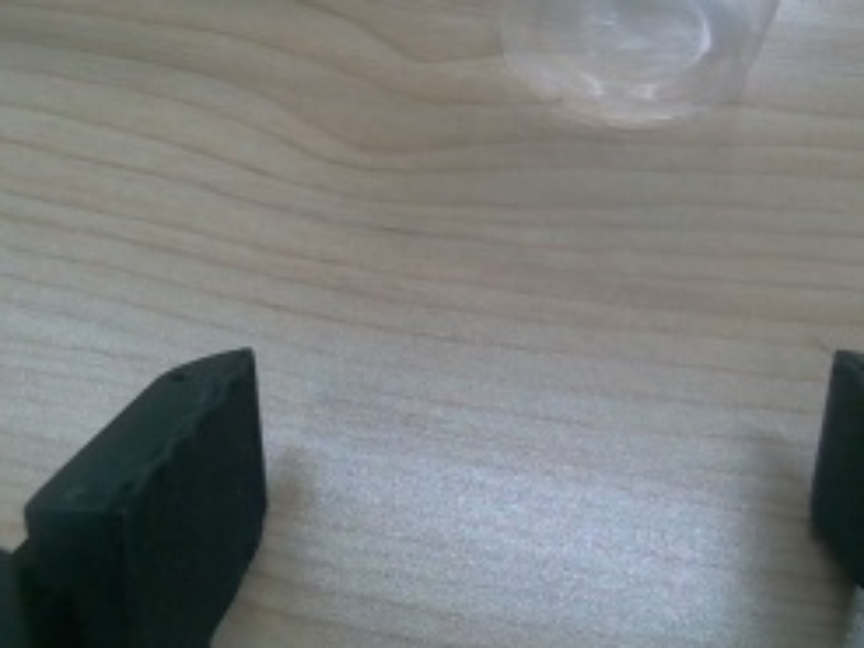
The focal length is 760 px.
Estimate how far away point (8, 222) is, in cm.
13.0
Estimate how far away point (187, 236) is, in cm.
12.8
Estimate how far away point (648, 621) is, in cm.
9.8
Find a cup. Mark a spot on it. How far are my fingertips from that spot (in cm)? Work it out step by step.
Where the fingertips would meet: at (534, 397), depth ≈ 11.2 cm
Cup: at (641, 15), depth ≈ 15.2 cm
Ahead = object depth − fingertip depth = 15.2 − 11.2 = 4.0 cm
Right of the fingertips ≈ 2.5 cm
Down from the fingertips ≈ -7.4 cm
Distance = √(ahead² + right² + down²) = √(4.0² + 2.5² + (-7.4)²) = 8.8 cm
